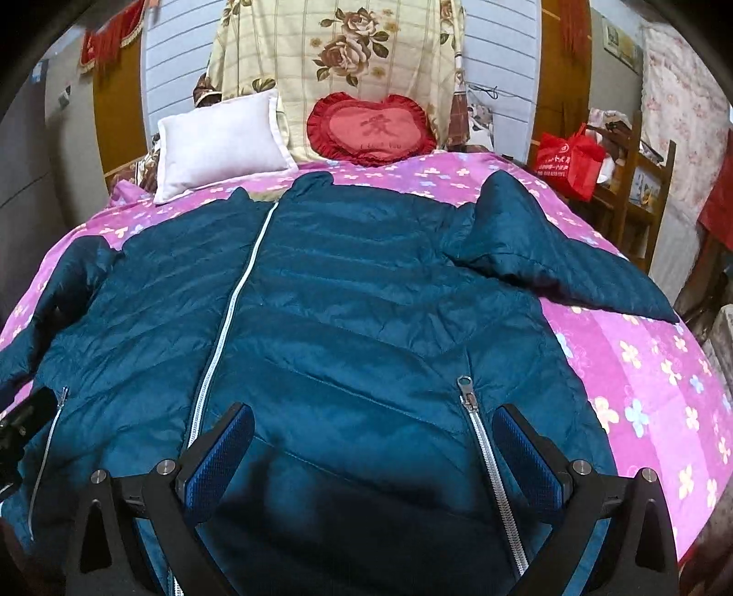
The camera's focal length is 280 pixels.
The actual distance between pixel <322, 89> and pixel <528, 159> is close to 38 inches.
Of pixel <345, 117> and pixel <291, 315>, the lower depth value goes to pixel <291, 315>.
Pixel <322, 89> has a depth from the camera of 29 inches.
Of pixel <570, 407> and pixel <528, 159>, the one sitting further away is pixel <528, 159>.
In this photo, of pixel <384, 467> and pixel <486, 151>, the more distant one is pixel <486, 151>.
Pixel <291, 315> and pixel <570, 407> sit about 8 inches from each other.
Measured point to point, pixel <345, 117> and pixel <384, 467> are 41 inches apart.
